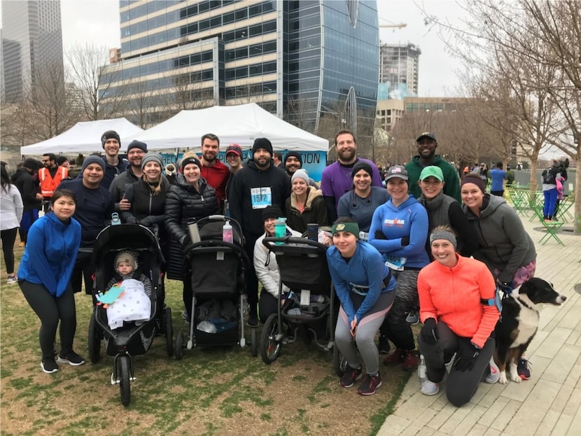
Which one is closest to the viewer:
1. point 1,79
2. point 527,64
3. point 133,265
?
point 133,265

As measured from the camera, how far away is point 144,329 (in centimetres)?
365

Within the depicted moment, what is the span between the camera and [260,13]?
63.4 metres

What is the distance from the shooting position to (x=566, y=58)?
5.55m

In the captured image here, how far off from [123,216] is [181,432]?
2385 millimetres

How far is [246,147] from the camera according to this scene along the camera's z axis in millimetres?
10969

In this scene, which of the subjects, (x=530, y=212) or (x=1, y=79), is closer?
(x=530, y=212)

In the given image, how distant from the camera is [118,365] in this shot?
343 cm

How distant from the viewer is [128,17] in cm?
7794

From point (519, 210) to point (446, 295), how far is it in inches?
574

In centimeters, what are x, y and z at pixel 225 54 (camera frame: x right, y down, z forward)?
(-1033, -2575, 6625)

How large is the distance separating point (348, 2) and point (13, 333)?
70.5m

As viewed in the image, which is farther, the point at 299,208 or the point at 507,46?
the point at 507,46

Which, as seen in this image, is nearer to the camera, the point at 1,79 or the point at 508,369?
the point at 508,369

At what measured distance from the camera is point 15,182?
8.59m

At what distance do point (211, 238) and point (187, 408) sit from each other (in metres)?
1.62

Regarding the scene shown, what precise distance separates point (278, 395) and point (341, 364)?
67cm

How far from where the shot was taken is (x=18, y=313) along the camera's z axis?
5.47m

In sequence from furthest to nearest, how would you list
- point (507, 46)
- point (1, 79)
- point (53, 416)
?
1. point (1, 79)
2. point (507, 46)
3. point (53, 416)

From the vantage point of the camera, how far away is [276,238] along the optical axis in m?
3.75

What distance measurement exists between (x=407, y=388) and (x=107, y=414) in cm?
242

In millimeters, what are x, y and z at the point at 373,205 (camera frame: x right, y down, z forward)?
(803, -122, 4062)

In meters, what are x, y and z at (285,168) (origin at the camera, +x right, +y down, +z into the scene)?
(-0.07, -0.76, 6.44)
